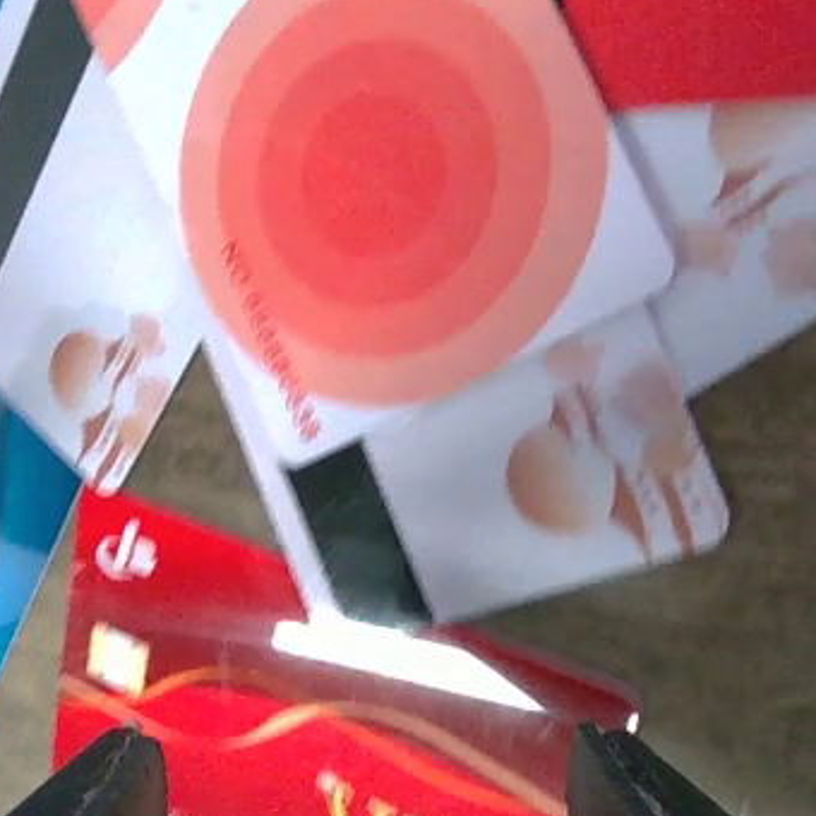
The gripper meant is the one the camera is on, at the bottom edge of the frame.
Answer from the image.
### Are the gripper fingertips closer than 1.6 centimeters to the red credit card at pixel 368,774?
No

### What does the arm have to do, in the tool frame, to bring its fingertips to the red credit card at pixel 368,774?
Right by 1 millimeter, down by 22 millimeters and forward by 24 millimeters

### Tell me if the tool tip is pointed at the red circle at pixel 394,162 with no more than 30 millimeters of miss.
No

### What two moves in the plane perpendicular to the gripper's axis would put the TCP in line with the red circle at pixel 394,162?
Right by 3 millimeters and up by 56 millimeters

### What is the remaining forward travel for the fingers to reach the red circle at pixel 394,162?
Approximately 41 millimeters

